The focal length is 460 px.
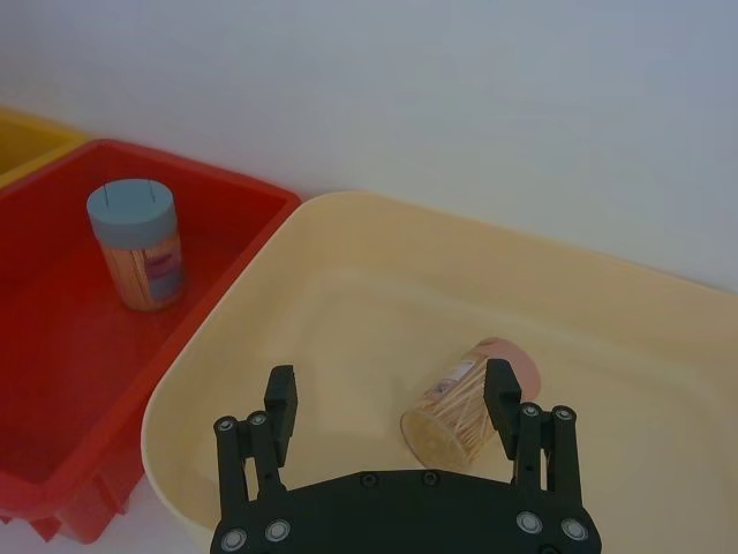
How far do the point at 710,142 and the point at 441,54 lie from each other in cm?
16.1

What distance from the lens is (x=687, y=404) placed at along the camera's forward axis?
32.0 centimetres

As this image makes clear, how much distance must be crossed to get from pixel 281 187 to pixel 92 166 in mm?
140

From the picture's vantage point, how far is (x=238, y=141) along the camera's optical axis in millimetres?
342

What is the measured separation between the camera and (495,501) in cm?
10.6

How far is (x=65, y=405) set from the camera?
0.26m

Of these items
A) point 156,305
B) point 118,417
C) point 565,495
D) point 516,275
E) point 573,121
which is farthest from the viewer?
point 516,275

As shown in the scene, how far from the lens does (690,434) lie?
0.30 metres

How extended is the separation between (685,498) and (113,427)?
12.46 inches

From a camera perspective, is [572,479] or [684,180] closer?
[572,479]

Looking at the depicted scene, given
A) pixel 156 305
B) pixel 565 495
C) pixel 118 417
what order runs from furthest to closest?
pixel 156 305 > pixel 118 417 > pixel 565 495

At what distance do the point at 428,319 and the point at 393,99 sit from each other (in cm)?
15.9

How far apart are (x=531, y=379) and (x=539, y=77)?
0.565 ft

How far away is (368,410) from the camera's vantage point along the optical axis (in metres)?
0.29

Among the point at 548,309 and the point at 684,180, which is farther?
the point at 548,309

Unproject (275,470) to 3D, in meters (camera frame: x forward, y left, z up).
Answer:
(0.128, 0.027, -0.055)

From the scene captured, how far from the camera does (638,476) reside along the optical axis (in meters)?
0.28

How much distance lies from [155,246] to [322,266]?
4.77 inches

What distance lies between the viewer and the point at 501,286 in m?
0.34

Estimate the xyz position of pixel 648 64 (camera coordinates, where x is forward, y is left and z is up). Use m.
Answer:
(0.239, -0.148, 0.113)

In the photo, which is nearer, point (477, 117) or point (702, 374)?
point (477, 117)

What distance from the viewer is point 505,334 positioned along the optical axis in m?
0.34

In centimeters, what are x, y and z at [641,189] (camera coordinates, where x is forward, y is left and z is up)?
(28.2, -17.0, 5.4)
